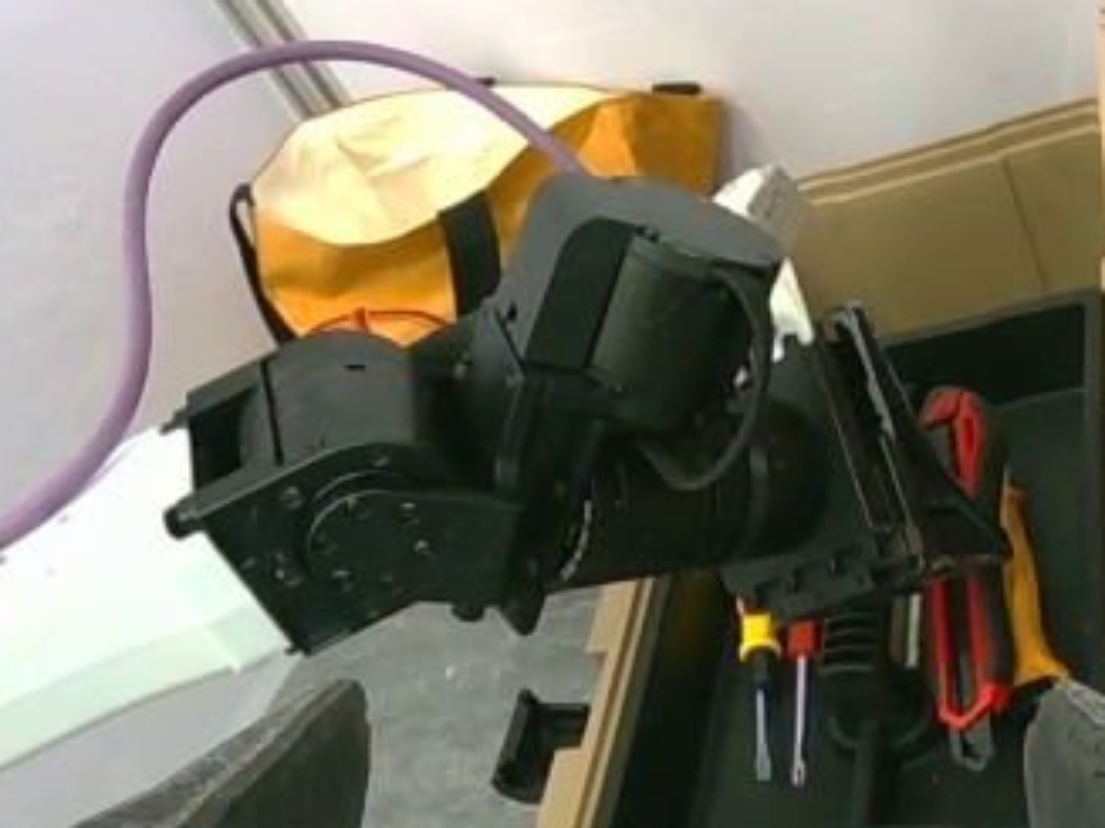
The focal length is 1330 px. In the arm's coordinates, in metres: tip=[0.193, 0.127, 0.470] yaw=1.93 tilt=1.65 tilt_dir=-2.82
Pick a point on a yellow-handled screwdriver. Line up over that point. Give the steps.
Yellow-handled screwdriver: at (758, 674)
Going straight down, the gripper lands: below the picture
Error right in the picture ≈ -0.116 m
Error up in the picture ≈ 0.280 m
Picture right, in the arm's axes = (cos(yaw), sin(yaw)) = (cos(1.93), sin(1.93)) = (-0.352, 0.936)
Picture up, in the arm's axes = (-sin(yaw), cos(yaw)) = (-0.936, -0.352)
Move = error right × picture right + error up × picture up = -0.116 × (-0.352, 0.936) + 0.280 × (-0.936, -0.352) = (-0.221, -0.207) m
Target = tip + move = (0.193, 0.127) + (-0.221, -0.207) = (-0.028, -0.080) m
Distance to move = √((-0.221)² + (-0.207)²) = 0.303 m
Lined up before moving (within 0.02 m)? 0.303 ≥ 0.02, so no
